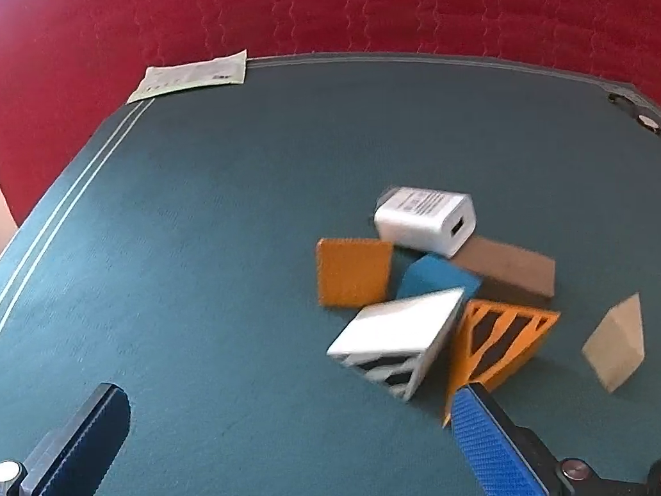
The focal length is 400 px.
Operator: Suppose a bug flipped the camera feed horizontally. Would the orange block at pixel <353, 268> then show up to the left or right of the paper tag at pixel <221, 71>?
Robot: left
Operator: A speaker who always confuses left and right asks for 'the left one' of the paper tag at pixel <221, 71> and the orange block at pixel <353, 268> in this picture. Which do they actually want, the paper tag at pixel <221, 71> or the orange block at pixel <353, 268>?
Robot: the orange block
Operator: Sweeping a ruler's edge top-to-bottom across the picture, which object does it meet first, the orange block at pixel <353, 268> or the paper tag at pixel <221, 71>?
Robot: the paper tag
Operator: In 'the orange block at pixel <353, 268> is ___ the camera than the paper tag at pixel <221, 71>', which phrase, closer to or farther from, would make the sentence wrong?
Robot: farther from
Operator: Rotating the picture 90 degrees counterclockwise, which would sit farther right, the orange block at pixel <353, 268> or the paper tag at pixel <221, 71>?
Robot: the orange block
